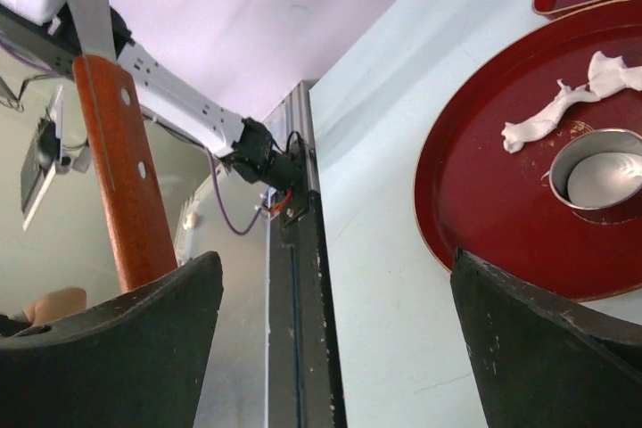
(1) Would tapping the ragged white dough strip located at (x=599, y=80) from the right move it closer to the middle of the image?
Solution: yes
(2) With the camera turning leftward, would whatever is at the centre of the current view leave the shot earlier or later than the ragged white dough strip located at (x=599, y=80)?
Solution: later
